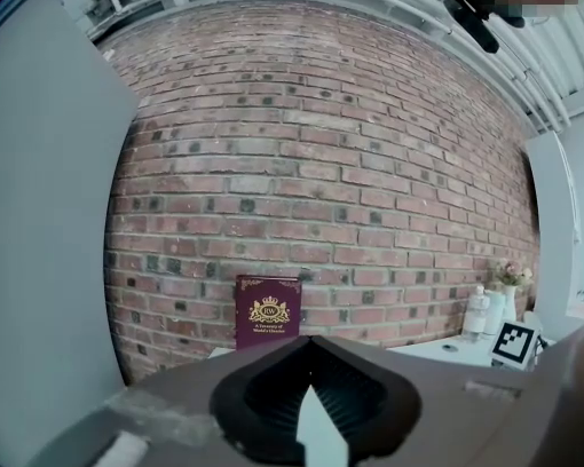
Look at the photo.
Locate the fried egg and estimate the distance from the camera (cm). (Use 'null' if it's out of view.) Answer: null
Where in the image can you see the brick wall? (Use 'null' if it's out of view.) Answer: (x=324, y=157)
